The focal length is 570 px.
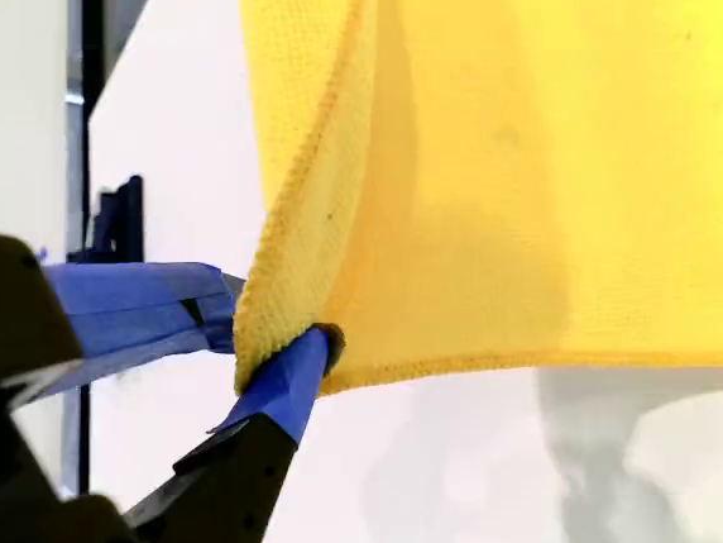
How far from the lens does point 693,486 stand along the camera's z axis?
19.5 cm

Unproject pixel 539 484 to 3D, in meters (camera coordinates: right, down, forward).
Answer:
(0.075, 0.089, 0.241)

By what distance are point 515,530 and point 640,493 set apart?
0.06 m

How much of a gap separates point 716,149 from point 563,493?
0.14 metres

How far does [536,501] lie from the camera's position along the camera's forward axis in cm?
24.0

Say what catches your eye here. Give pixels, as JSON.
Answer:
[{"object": "towel", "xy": [523, 158]}]

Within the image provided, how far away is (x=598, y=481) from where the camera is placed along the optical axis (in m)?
0.22

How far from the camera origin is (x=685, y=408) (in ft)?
0.65

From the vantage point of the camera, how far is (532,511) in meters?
0.24

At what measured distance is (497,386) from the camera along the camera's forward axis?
260mm

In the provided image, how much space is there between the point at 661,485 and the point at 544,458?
1.87 inches

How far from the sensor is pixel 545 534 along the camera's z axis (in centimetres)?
23.6

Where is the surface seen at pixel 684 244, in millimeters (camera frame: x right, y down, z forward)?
(102, -8, 181)

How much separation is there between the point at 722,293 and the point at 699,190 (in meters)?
0.03

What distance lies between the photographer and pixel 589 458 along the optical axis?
22.4 centimetres
